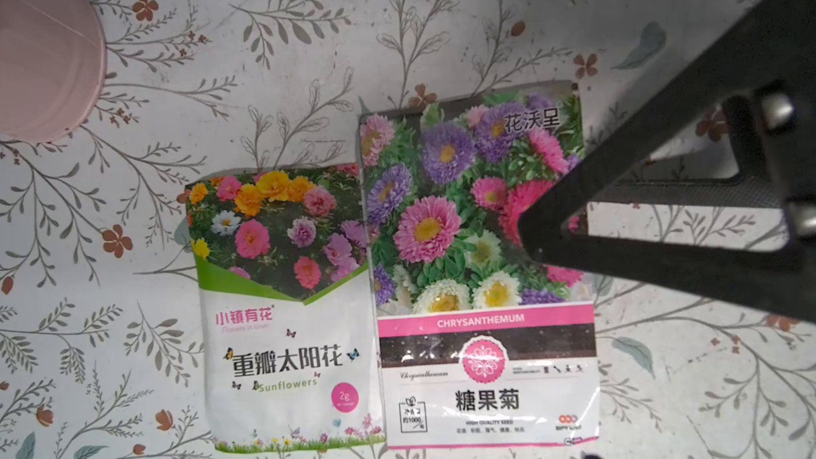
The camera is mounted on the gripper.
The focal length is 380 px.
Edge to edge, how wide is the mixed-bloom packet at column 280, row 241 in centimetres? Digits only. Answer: 9.9
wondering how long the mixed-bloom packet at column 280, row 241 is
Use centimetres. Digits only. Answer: 14.9
